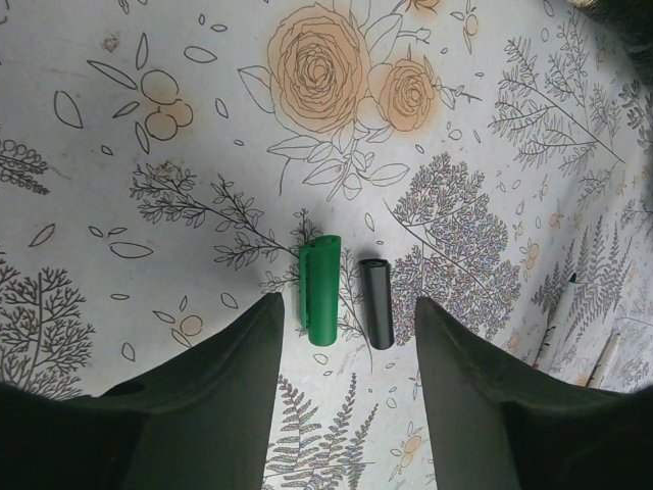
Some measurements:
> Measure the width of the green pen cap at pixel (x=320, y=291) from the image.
Probably around 0.014 m.
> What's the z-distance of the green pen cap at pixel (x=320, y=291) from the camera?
I'd estimate 0.158 m.
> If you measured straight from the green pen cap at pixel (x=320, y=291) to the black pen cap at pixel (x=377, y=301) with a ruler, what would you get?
About 0.030 m apart.
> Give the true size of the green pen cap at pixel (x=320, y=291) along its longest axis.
0.042 m end to end.
